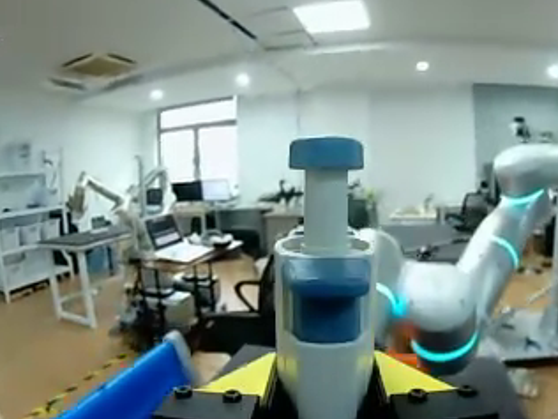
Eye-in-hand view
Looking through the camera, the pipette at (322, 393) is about 0.09 meters away.
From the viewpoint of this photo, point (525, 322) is 2.20 meters away.
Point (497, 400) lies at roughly 0.61 meters from the camera.
